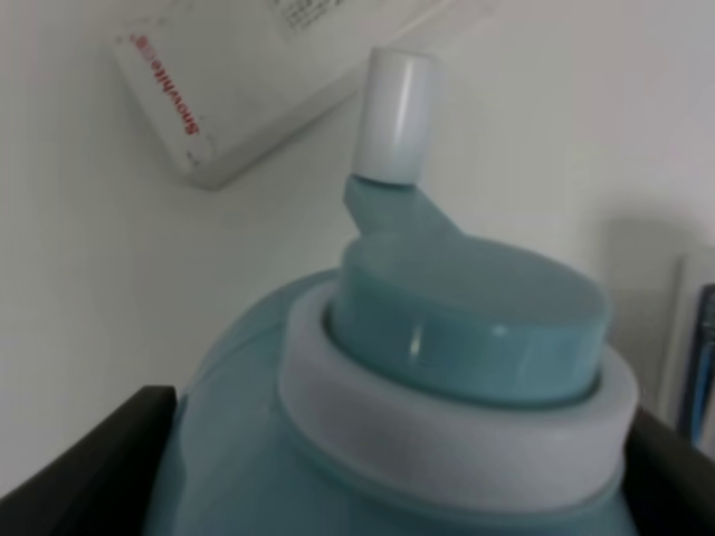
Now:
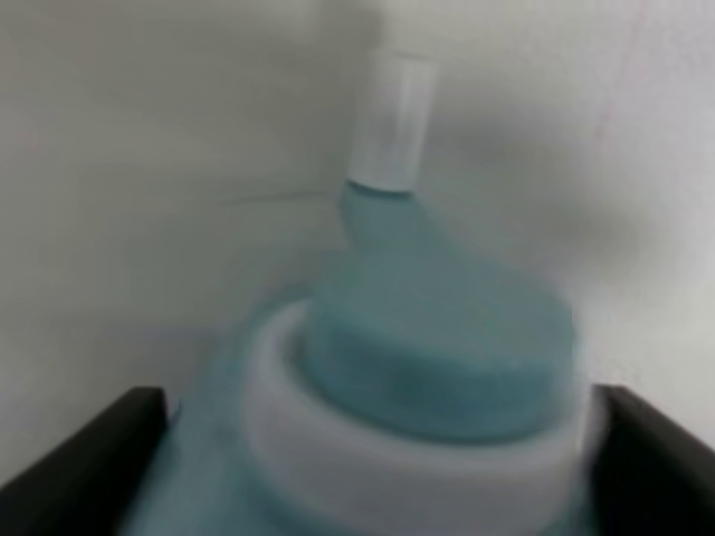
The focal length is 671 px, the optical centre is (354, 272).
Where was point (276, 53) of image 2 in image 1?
[359, 218]
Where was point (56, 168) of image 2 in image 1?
[264, 260]
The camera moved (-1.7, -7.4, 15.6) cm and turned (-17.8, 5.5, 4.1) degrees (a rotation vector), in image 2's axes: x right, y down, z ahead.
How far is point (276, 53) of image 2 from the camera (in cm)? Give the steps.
Match in image 1: (359, 218)
Lens distortion: small
With the camera's turn undone = (359, 218) rotated by (17.8, -5.5, -4.1) degrees = (280, -3)
Shift in y = -3 - 53 = -56 px
Pixels from centre = -3 - 272 = -275 px
Depth = (focal length * move down - pixels from centre * move ahead) / shift = (671 * (-7.4) - (-275) * 15.6) / (-56) = (-4965.4 - (-4290)) / (-56) = -675.4 / (-56) = 12.1 cm
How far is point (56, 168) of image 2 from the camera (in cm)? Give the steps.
Match in image 1: (264, 260)
Lens distortion: small
With the camera's turn undone = (264, 260) rotated by (17.8, -5.5, -4.1) degrees = (181, 51)
Shift in x = 181 - 56 = 125 px
Pixels from centre = 181 - 354 = -173 px
Depth = (focal length * move right - pixels from centre * move ahead) / shift = (671 * (-1.7) - (-173) * 15.6) / 125 = (-1140.7 - (-2698.8)) / 125 = 1558.1 / 125 = 12.5 cm
